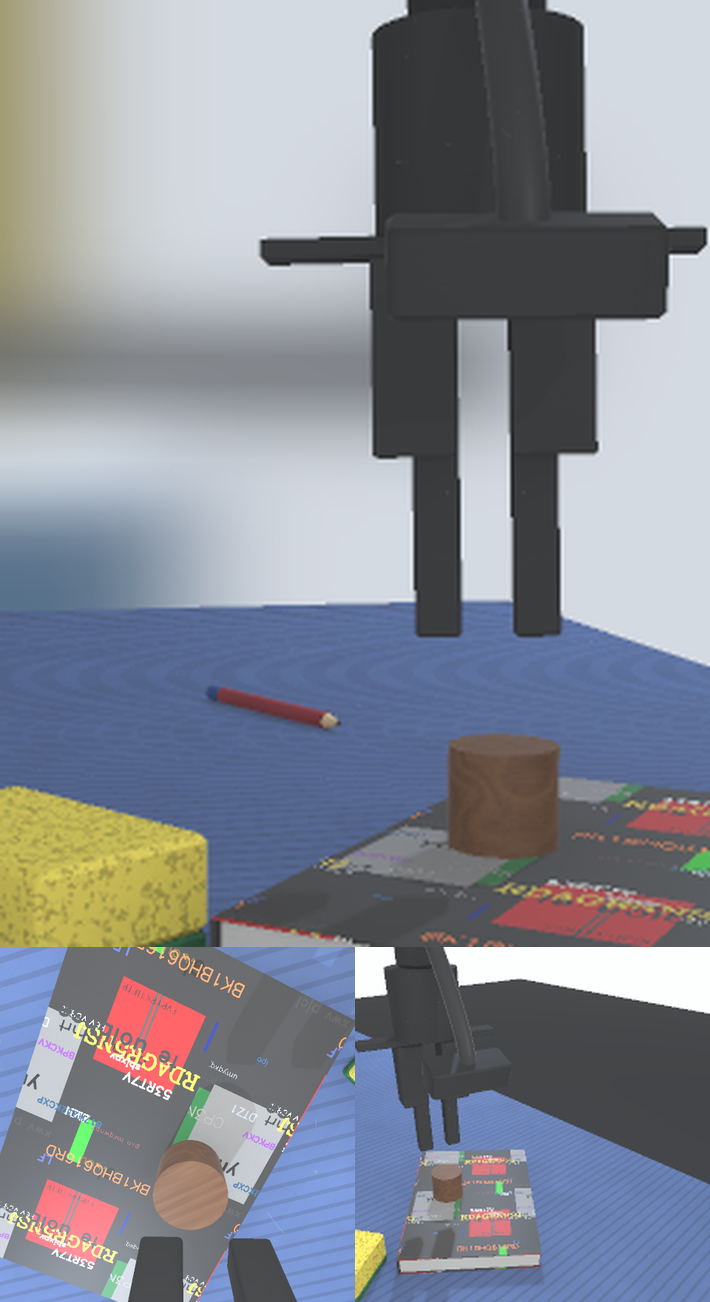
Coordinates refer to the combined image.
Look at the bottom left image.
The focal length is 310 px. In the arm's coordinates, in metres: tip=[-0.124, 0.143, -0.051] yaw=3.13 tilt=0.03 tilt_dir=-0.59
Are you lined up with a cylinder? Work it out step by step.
Cylinder: at (190, 1186)
Where the gripper would land: (201, 1203)
Offset right in the image ≈ -0.005 m
Offset up in the image ≈ 0.008 m
Image right, in the arm's axes = (cos(yaw), sin(yaw)) = (cos(3.13), sin(3.13)) = (-1.000, 0.012)
Image up, in the arm's axes = (-sin(yaw), cos(yaw)) = (-0.012, -1.000)
Move = offset right × image right + offset up × image up = -0.005 × (-1.000, 0.012) + 0.008 × (-0.012, -1.000) = (0.005, -0.008) m
New position = tip + move = (-0.124, 0.143) + (0.005, -0.008) = (-0.119, 0.135) m
Length of the move = √(0.005² + (-0.008)²) = 0.009 m
Lined up (within 0.02 m)? 0.009 < 0.02, so yes
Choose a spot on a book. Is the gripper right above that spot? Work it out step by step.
Book: at (143, 1093)
Where the gripper would land: (201, 1203)
Offset right in the image ≈ -0.029 m
Offset up in the image ≈ 0.043 m
Image right, in the arm's axes = (cos(yaw), sin(yaw)) = (cos(3.13), sin(3.13)) = (-1.000, 0.012)
Image up, in the arm's axes = (-sin(yaw), cos(yaw)) = (-0.012, -1.000)
Move = offset right × image right + offset up × image up = -0.029 × (-1.000, 0.012) + 0.043 × (-0.012, -1.000) = (0.028, -0.043) m
New position = tip + move = (-0.124, 0.143) + (0.028, -0.043) = (-0.096, 0.100) m
Length of the move = √(0.028² + (-0.043)²) = 0.051 m
Lined up (within 0.02 m)? 0.051 ≥ 0.02, so no
